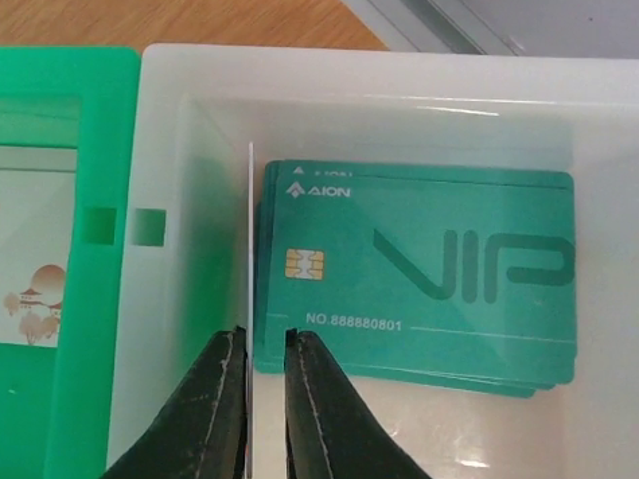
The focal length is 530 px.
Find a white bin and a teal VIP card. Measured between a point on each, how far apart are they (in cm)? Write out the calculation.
White bin: pixel (612, 123), depth ≈ 9.6 cm
Teal VIP card: pixel (431, 273), depth ≈ 15.0 cm
Offset across the image ≈ 4.1 cm
Depth offset = 15.0 - 9.6 = 5.4 cm
Distance = sqrt(offset across the image^2 + depth offset^2) = sqrt(4.1^2 + 5.4^2) = 6.8 cm
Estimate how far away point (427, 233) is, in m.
0.151
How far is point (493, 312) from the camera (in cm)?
14.7
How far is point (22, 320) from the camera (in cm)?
16.3
